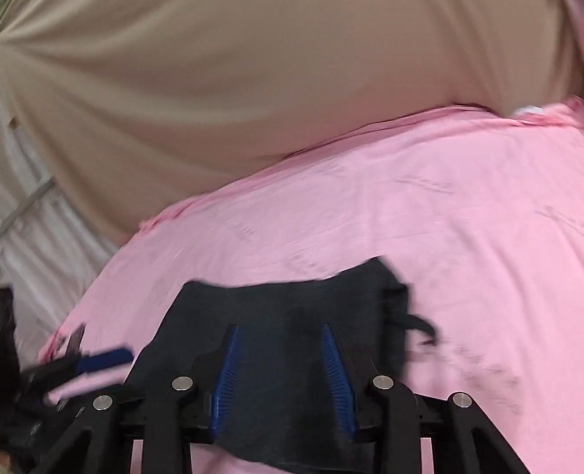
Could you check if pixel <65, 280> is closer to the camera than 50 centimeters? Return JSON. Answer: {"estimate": false}
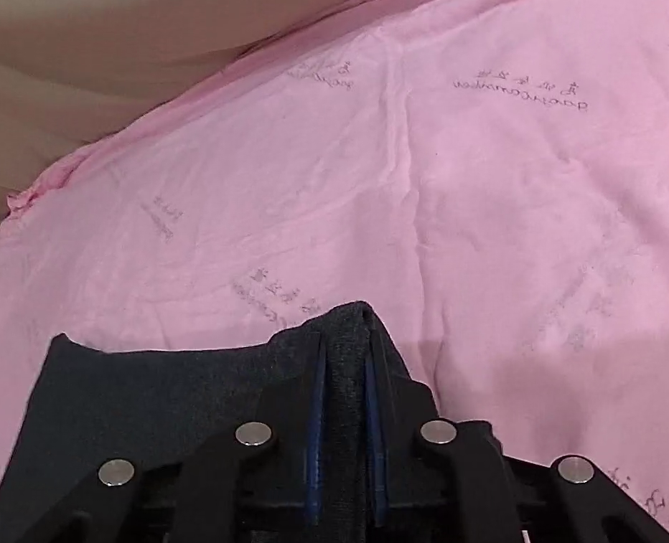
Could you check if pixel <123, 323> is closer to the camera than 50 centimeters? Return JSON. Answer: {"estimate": true}
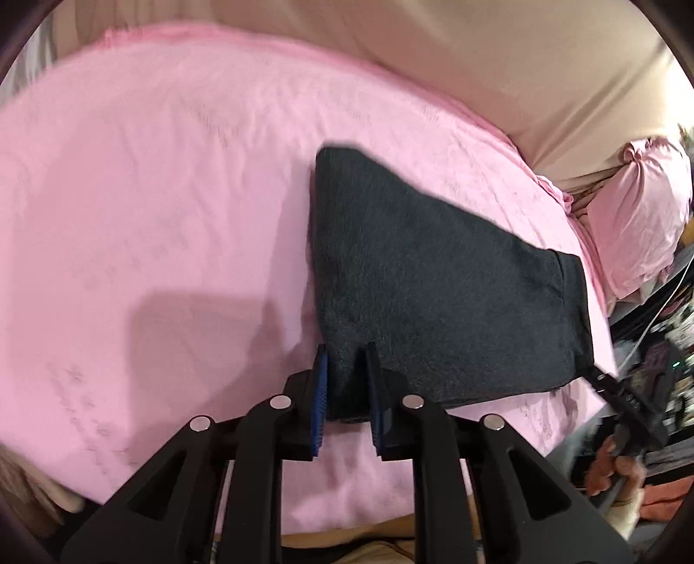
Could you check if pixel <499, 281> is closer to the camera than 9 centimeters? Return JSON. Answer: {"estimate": false}
